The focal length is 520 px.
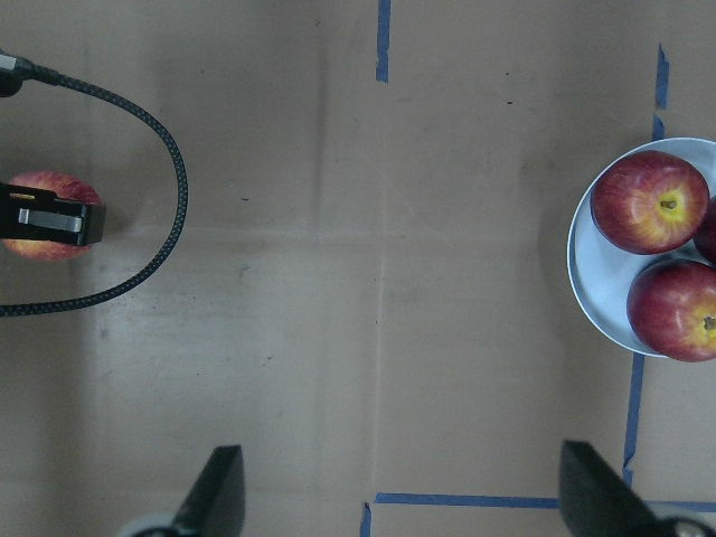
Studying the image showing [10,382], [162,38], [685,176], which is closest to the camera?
[685,176]

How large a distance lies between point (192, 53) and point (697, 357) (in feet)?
1.562

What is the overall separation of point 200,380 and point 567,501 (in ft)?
1.263

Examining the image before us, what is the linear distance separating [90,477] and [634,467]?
1.643 feet

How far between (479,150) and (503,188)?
3.9 cm

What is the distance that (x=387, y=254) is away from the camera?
452 mm

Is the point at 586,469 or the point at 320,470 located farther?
the point at 320,470

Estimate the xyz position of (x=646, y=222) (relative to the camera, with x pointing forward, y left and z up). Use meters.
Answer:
(0.379, -0.206, 0.032)

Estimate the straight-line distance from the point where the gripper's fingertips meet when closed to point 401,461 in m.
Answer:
0.335

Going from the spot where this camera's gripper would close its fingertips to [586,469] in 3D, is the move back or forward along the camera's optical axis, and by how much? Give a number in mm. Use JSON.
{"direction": "back", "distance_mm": 32}

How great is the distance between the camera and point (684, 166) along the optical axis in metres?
0.381

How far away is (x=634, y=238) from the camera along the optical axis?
38.9cm

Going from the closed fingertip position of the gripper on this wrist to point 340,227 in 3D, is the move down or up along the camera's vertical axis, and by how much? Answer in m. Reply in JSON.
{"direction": "up", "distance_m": 0.093}

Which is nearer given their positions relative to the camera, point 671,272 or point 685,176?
point 685,176

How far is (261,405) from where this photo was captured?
1.531 feet

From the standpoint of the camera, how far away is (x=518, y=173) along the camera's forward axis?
0.444 m

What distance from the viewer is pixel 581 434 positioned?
46.8cm

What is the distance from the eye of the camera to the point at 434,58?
43.5 cm

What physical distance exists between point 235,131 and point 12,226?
0.191m

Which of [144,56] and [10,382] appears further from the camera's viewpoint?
[10,382]

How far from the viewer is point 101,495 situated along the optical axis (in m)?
0.477

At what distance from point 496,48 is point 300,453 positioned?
0.394m

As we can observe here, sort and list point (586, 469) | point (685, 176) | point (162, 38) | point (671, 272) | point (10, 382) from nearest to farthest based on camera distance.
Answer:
point (586, 469) → point (685, 176) → point (671, 272) → point (162, 38) → point (10, 382)

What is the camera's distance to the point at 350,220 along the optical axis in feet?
1.475

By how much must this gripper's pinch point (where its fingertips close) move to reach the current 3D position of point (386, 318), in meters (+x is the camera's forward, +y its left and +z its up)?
(0.299, -0.008, 0.013)

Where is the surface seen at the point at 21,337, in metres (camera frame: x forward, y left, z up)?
(0.462, 0.308, -0.065)

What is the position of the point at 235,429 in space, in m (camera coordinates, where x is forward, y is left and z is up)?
(0.469, 0.117, -0.149)
